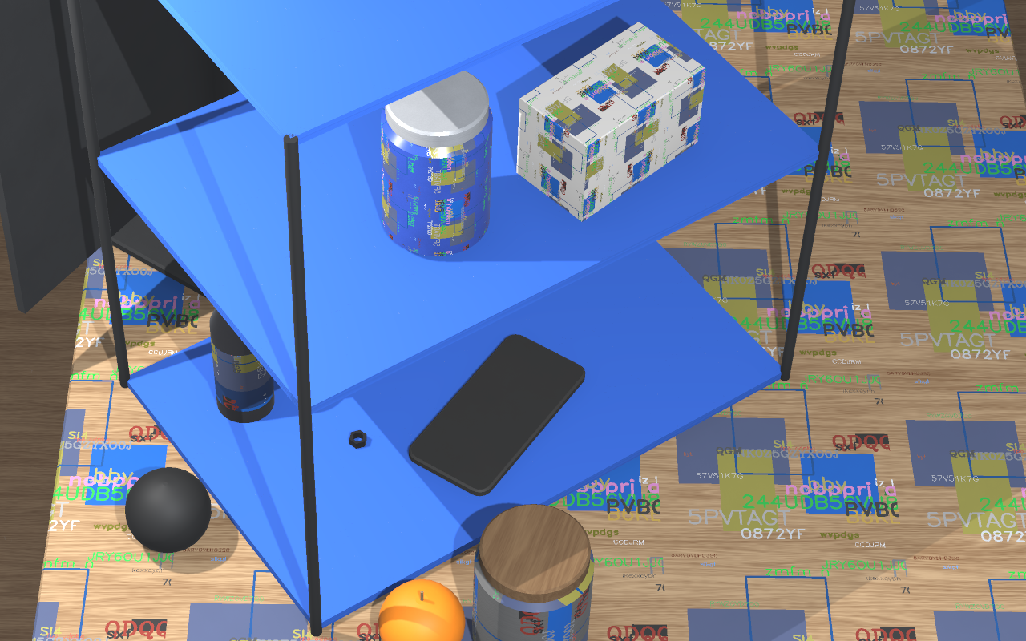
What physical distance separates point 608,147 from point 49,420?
1369 mm

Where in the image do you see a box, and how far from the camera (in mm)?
(609,120), 1779 mm

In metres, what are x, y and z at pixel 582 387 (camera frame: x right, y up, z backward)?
(0.058, -0.056, -2.052)

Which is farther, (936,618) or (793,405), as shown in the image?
(793,405)

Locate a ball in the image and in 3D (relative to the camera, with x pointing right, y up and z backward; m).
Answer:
[167,509], at (-0.264, -0.145, -1.891)

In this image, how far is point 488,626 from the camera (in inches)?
72.24

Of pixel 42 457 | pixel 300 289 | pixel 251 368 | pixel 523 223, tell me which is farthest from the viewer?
pixel 42 457

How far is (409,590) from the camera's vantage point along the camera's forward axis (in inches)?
72.80

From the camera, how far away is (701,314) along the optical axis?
211.0 cm

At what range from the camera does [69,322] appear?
3079mm

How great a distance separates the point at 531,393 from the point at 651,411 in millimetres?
100

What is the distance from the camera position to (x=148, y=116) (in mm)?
1995

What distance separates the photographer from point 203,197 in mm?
1825

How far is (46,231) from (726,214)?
615 millimetres

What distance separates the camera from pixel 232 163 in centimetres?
184.9

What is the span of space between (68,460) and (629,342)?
0.476 meters

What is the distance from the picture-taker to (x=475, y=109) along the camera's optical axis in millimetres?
1715

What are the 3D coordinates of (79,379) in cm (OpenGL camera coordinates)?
(-36.0, -4.9, -205.3)

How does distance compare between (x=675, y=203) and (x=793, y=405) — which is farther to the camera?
(x=793, y=405)
